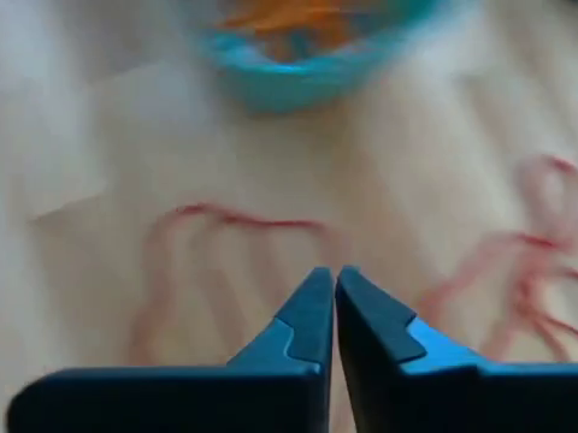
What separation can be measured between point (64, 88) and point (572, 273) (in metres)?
0.27

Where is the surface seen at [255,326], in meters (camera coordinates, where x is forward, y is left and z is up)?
(0.175, 0.015, -0.049)

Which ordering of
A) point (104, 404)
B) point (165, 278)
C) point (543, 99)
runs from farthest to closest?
point (543, 99), point (165, 278), point (104, 404)

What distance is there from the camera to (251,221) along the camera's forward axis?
181 mm

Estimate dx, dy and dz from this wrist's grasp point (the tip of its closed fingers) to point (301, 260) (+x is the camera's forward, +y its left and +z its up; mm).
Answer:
(73, 8, -2)

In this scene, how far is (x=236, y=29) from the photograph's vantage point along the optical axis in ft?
0.62

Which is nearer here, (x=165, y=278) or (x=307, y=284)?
(x=307, y=284)

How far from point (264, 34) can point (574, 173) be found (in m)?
0.18

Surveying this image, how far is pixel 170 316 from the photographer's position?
171 millimetres

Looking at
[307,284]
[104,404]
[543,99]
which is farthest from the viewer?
[543,99]

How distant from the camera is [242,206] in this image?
18.2 cm

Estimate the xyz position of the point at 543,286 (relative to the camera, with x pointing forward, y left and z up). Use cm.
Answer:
(19.5, -13.0, -3.6)

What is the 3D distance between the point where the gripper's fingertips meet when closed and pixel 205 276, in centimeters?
8.4

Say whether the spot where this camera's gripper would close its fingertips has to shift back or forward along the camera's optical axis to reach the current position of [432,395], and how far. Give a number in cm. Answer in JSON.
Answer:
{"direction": "back", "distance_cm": 6.3}

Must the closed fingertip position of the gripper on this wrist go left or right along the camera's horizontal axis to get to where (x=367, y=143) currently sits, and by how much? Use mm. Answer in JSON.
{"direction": "right", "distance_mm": 25}

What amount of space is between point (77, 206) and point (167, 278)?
0.05 metres

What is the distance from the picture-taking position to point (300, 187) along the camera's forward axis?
7.34 inches

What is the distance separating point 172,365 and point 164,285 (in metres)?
0.03

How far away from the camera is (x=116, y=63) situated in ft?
0.60

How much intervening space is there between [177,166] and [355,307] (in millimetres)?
127

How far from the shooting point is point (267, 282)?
0.585ft

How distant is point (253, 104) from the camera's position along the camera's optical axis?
181 mm

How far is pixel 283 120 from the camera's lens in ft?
0.62

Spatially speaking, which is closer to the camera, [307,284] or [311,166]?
[307,284]

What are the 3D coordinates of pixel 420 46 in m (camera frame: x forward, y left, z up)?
(0.206, -0.070, 0.091)

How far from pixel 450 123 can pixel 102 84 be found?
172 mm

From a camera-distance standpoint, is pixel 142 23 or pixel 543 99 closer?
pixel 142 23
